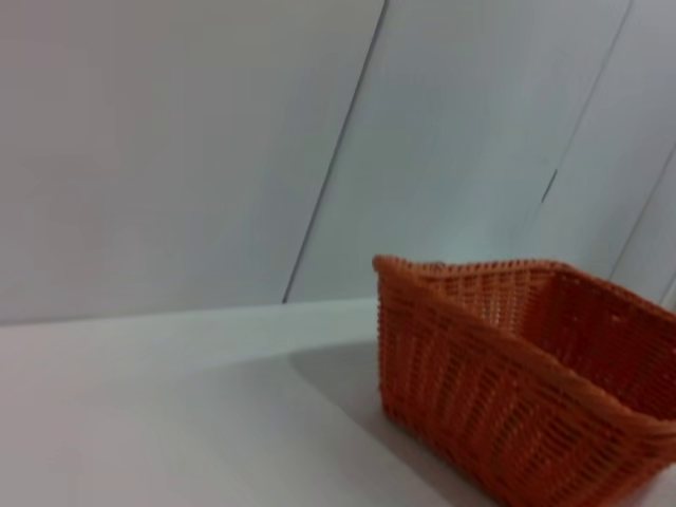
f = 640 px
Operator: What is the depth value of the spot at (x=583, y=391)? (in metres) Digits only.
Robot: 0.311
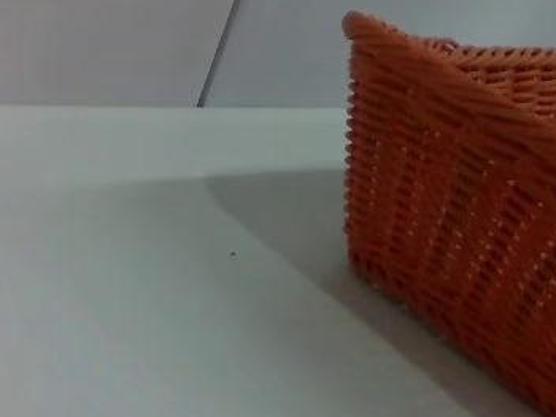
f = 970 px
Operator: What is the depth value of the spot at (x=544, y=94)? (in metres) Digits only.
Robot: 0.547
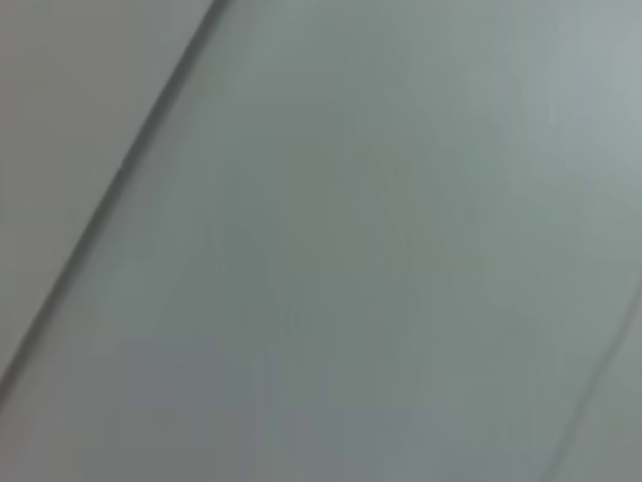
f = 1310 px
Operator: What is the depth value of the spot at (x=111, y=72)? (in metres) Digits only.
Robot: 0.354
